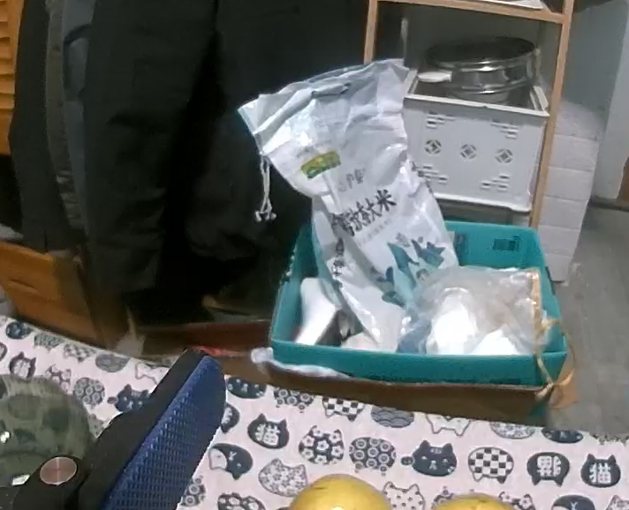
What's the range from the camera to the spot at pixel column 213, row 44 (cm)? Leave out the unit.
65.6
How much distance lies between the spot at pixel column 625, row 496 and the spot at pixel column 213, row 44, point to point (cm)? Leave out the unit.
68.7
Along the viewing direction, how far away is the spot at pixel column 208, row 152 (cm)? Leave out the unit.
77.5
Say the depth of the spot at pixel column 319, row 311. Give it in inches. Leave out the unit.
28.3
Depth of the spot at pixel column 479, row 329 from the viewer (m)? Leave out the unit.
0.633
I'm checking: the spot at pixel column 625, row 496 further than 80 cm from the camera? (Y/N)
N
